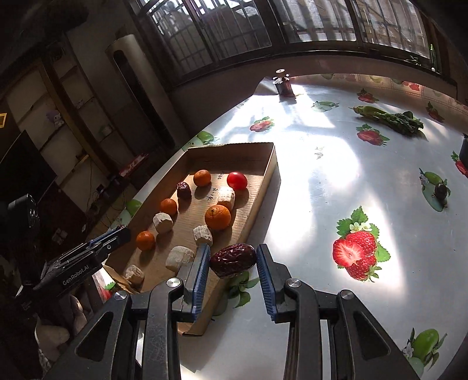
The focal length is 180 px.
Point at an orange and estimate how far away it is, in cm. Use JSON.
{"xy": [216, 215], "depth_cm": 22.9}
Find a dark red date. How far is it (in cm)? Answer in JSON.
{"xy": [231, 260], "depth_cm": 11.1}
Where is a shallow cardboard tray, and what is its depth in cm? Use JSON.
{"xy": [252, 158], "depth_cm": 32.3}
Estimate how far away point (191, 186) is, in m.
0.341
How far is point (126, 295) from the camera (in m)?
0.064
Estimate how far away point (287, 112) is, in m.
0.437
